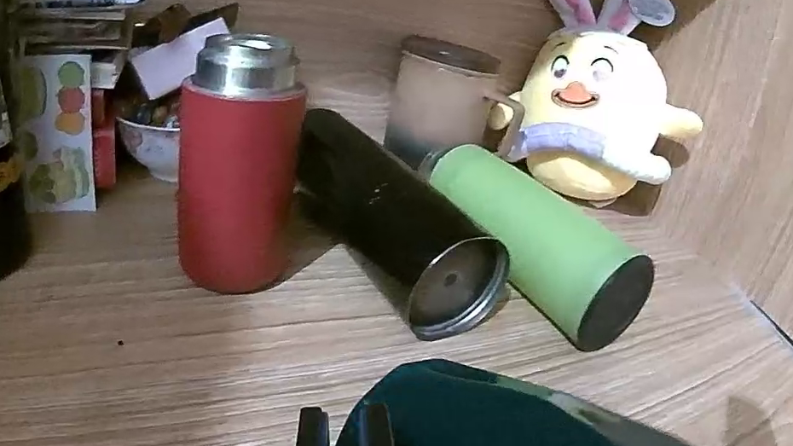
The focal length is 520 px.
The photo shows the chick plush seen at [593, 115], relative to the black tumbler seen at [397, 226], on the right.
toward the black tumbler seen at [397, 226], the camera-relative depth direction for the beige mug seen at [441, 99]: closer
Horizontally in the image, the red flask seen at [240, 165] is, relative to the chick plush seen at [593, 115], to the left.
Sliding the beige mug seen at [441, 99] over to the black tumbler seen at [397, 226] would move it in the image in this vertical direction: down.
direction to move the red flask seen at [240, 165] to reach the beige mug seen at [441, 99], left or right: right
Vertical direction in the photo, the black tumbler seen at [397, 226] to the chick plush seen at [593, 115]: up.
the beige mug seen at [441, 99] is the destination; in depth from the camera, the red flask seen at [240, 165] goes farther
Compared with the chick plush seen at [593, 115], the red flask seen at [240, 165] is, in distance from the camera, closer.
